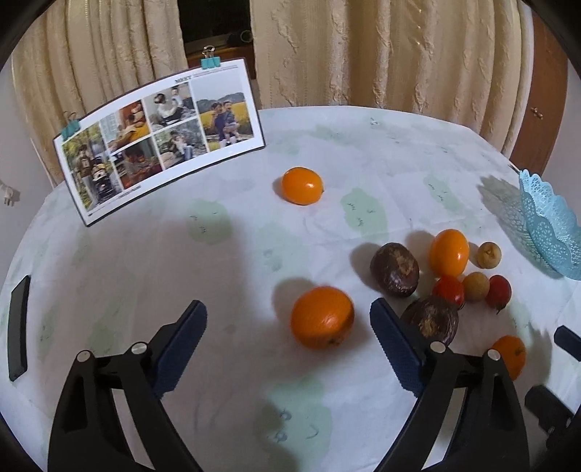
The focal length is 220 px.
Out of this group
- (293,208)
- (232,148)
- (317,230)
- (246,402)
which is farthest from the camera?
(232,148)

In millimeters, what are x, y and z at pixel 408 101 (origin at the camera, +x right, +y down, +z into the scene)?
(380, -438, 531)

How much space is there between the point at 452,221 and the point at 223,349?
248mm

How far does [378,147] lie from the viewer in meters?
0.30

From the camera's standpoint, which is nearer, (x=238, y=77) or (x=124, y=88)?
(x=238, y=77)

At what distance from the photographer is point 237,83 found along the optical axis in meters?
0.24

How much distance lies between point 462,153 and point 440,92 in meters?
0.51

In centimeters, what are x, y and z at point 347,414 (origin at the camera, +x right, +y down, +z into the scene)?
(3.5, 10.3, 9.8)

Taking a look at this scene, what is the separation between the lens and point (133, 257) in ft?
0.60

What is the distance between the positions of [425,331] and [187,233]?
0.692ft

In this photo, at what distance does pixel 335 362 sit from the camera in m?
0.12

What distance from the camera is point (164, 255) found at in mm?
183

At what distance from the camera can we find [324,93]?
491 millimetres

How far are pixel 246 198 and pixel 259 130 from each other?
0.13 metres

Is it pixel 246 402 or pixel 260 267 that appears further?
pixel 260 267

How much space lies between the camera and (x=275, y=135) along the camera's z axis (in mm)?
328

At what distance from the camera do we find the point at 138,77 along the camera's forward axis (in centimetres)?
33.9

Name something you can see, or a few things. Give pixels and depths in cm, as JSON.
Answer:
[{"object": "orange", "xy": [321, 317], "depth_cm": 11.0}]
